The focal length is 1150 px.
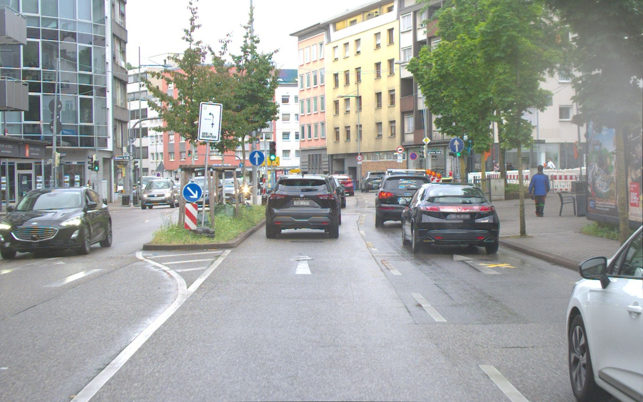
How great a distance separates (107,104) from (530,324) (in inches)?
2090

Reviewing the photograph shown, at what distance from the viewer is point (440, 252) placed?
23016 millimetres

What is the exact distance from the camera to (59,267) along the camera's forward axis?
19.5 m

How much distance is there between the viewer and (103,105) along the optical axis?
2686 inches

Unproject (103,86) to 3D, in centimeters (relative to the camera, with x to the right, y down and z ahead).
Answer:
(-1281, -649, 6820)

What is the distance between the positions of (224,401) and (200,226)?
17098 mm

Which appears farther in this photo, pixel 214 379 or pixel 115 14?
pixel 115 14

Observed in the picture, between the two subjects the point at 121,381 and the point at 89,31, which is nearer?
the point at 121,381

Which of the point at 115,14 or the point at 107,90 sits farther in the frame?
the point at 115,14

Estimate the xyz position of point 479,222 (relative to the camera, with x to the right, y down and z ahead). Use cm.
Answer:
(316, 50, 2274)

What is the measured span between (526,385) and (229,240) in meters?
16.4

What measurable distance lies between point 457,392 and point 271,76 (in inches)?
1244

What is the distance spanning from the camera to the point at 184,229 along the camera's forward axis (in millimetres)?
24700

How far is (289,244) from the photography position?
24.9 meters

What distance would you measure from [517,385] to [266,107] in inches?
975

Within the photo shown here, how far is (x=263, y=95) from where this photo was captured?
130ft

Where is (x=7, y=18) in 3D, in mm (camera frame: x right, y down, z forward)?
(-12494, -7096, 45916)

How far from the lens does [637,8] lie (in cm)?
1750

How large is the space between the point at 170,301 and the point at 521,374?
611 cm

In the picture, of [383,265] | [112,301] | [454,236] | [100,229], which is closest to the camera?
[112,301]

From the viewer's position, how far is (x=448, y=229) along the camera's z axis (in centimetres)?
2278

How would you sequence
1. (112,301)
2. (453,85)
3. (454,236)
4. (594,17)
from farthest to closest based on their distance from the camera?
1. (453,85)
2. (454,236)
3. (594,17)
4. (112,301)

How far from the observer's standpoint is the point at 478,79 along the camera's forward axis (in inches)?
1459
